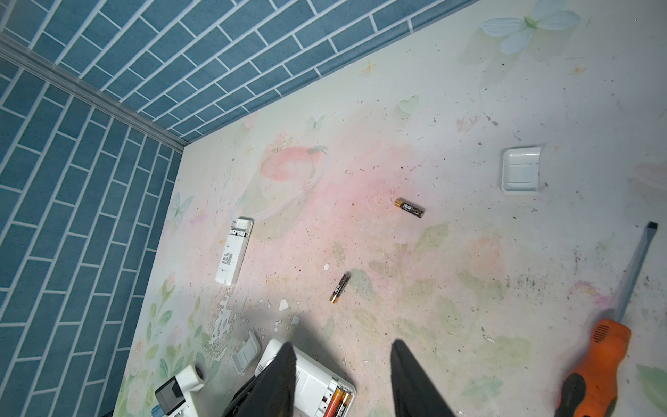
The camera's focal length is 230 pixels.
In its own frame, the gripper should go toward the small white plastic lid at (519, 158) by 9 in to the right and 1 in up.
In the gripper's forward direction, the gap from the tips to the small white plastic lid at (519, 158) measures 9 in.
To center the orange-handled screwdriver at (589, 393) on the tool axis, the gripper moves 8 in to the right and 5 in down.
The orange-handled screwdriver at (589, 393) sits 8 in from the camera.
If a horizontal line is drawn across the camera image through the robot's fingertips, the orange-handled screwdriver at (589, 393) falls below it.
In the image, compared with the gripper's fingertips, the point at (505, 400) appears lower.
